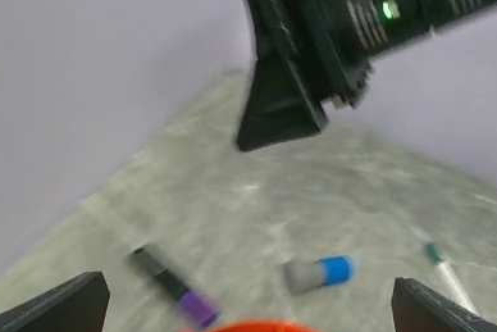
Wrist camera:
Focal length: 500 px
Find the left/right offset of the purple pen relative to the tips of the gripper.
left by 0.112 m
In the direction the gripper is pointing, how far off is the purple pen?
0.201 m
